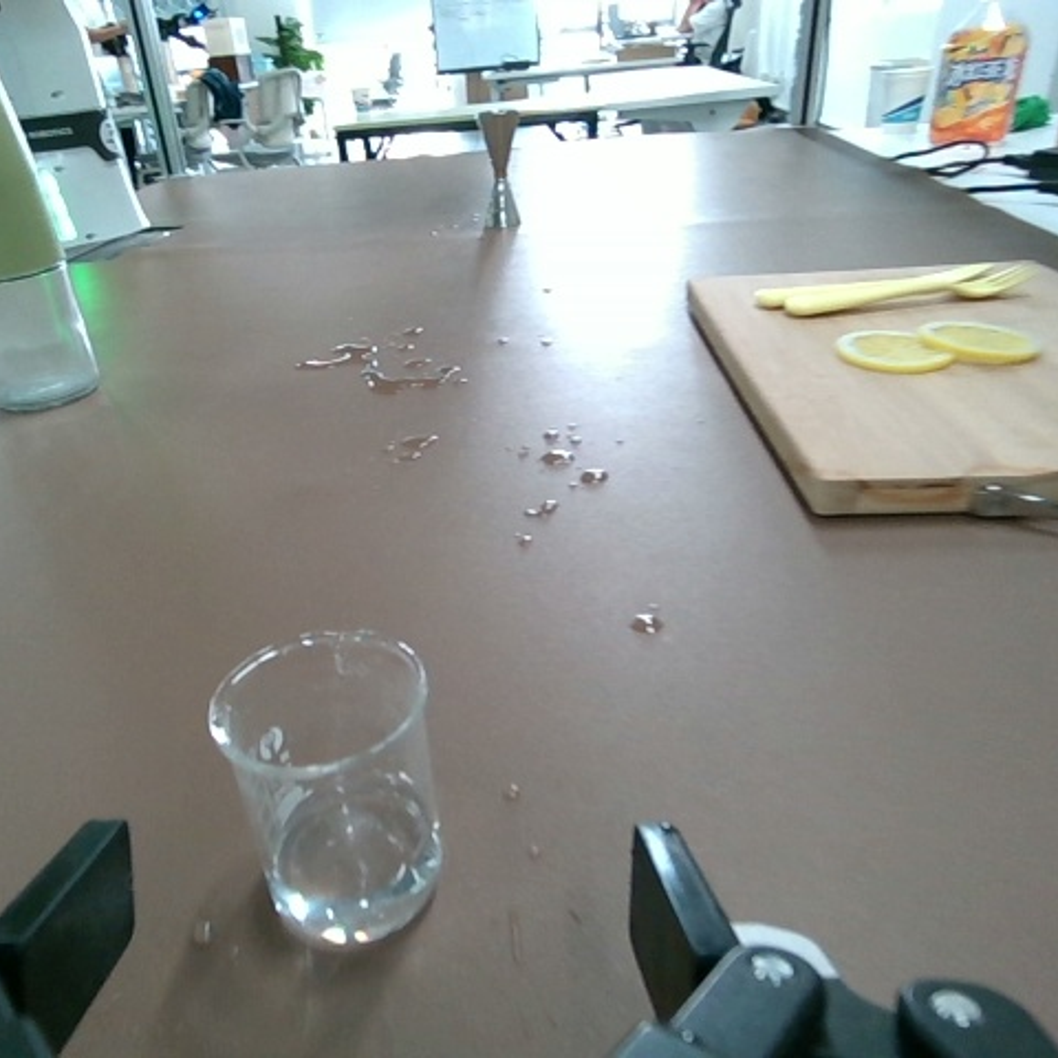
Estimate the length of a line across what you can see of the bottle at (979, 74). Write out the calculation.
Actual size ≈ 10.0 cm
Opposite edges: (941, 66), (1018, 82)
Size in the image = √((1018 − 941)² + (82 − 66)²) = 79 px
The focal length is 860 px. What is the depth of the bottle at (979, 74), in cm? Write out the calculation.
Depth = focal length × actual size ÷ size in the image = 860 × 10.0 ÷ 79 = 108.9 cm
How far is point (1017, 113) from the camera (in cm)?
127.4
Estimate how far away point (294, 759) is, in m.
0.222
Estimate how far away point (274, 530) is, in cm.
38.5
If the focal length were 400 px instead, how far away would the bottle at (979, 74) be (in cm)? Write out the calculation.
Depth = focal length × actual size ÷ size in the image = 400 × 10.0 ÷ 79 = 50.6 cm
